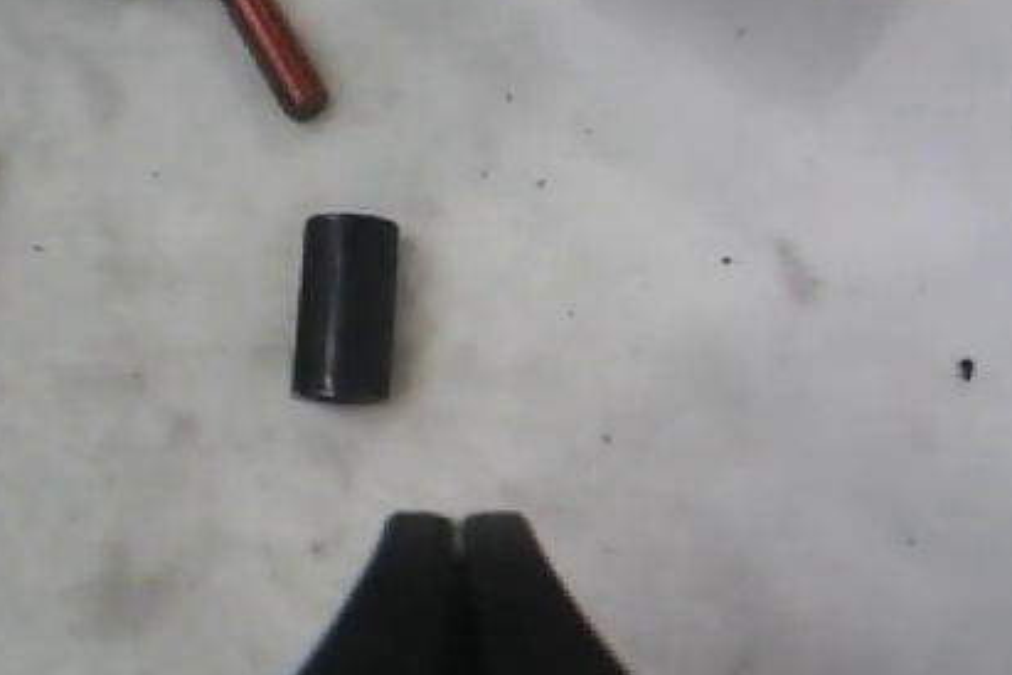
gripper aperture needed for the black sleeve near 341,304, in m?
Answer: 0.017 m
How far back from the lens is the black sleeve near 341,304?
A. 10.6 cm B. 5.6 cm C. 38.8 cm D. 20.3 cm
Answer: D. 20.3 cm
